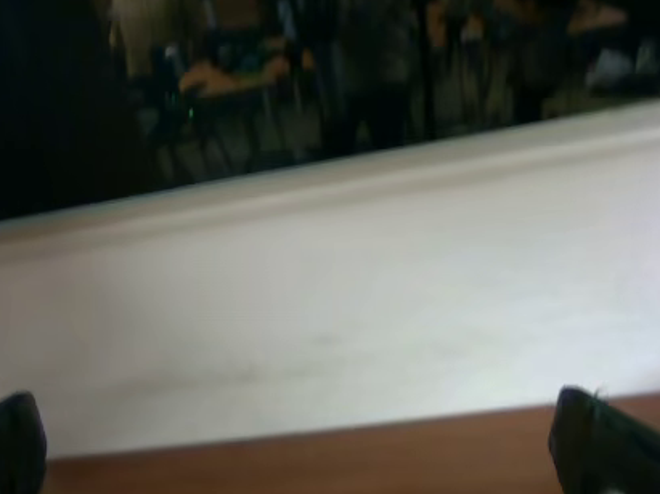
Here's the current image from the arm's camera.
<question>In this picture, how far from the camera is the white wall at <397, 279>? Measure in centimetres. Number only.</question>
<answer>62.4</answer>
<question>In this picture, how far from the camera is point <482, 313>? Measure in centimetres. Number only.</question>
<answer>65.1</answer>
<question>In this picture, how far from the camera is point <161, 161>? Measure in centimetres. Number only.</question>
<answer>58.9</answer>
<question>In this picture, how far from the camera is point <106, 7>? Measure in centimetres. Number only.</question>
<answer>50.2</answer>
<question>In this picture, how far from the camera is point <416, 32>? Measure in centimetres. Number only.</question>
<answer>52.5</answer>
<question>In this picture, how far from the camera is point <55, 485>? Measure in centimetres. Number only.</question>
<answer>75.5</answer>
